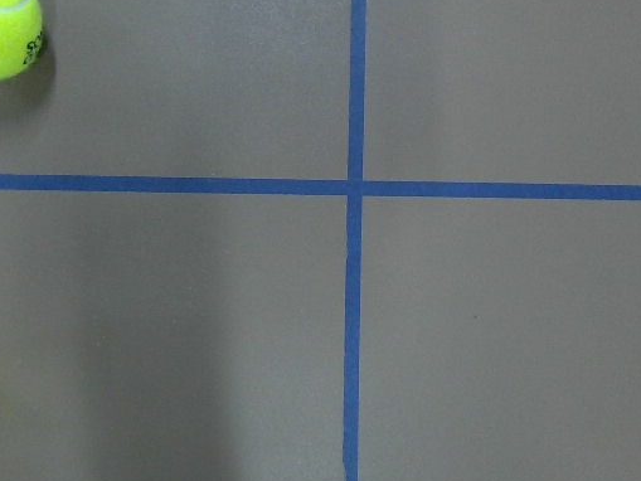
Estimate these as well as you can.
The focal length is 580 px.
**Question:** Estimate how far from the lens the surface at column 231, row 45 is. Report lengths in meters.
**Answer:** 0.386 m.

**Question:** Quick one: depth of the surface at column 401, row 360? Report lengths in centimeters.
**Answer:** 38.8 cm.

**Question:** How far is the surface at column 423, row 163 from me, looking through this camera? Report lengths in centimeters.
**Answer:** 39.2 cm.

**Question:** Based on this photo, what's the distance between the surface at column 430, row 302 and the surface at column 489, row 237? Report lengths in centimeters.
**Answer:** 5.9 cm.

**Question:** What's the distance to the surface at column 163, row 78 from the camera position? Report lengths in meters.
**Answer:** 0.383 m.

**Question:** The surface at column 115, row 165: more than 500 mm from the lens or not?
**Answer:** Nope.

